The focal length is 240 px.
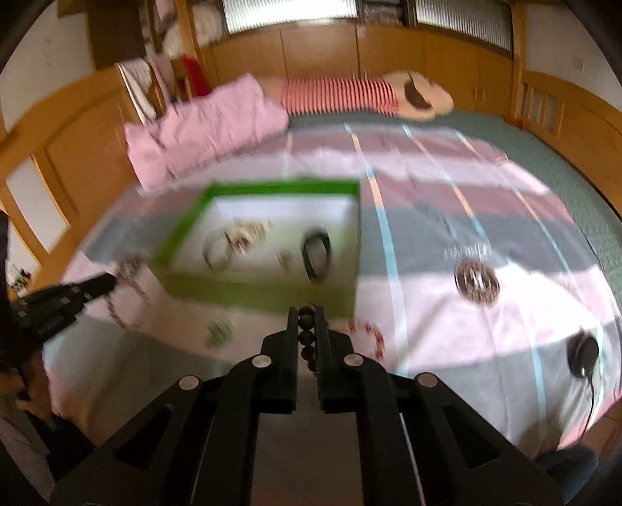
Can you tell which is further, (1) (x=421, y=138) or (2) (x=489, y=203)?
(1) (x=421, y=138)

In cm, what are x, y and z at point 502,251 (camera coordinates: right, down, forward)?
(33.4, -0.3, 30.9)

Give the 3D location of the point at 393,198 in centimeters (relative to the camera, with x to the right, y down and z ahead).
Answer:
(16.7, -10.7, 43.6)

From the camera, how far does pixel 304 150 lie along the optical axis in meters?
0.642

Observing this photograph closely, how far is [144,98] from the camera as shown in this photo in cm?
58.4

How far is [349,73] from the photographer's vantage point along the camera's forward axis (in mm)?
999

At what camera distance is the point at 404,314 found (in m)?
0.273

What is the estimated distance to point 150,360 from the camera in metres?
0.255

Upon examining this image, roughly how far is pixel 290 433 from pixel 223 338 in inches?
5.66

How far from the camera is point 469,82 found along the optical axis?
899 mm

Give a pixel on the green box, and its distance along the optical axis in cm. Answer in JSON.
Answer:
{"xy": [257, 290], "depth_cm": 26.1}

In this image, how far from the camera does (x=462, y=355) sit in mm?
221

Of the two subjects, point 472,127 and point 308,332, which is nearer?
point 308,332

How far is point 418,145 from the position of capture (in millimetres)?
616

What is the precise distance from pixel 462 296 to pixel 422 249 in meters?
0.098

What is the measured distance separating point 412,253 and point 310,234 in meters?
0.157

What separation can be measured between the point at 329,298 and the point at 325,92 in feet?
3.356

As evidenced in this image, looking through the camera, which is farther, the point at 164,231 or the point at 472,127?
the point at 472,127

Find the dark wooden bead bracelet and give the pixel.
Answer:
(306, 337)
